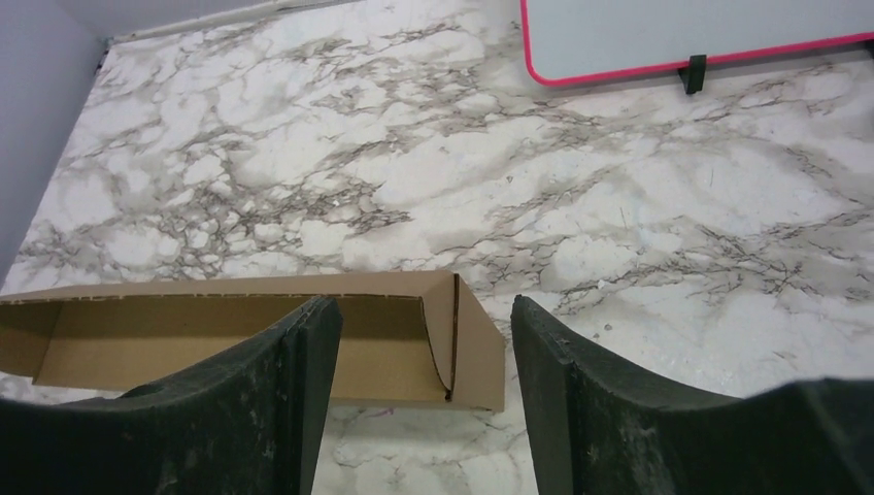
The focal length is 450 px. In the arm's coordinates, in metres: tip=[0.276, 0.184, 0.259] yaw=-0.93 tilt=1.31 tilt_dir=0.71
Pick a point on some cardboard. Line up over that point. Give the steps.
Cardboard: at (104, 337)
Where the gripper would land: (518, 394)
Offset right in the image ≈ -0.216 m
Offset up in the image ≈ 0.019 m
Image right, in the arm's axes = (cos(yaw), sin(yaw)) = (cos(-0.93), sin(-0.93)) = (0.598, -0.802)
Image up, in the arm's axes = (-sin(yaw), cos(yaw)) = (0.802, 0.598)
Move = offset right · image right + offset up · image up = -0.216 · (0.598, -0.802) + 0.019 · (0.802, 0.598) = (-0.114, 0.185) m
New position = tip + move = (0.276, 0.184) + (-0.114, 0.185) = (0.162, 0.369) m
Length of the move = √((-0.114)² + 0.185²) = 0.217 m
Lined up before moving (within 0.02 m)? 0.217 ≥ 0.02, so no
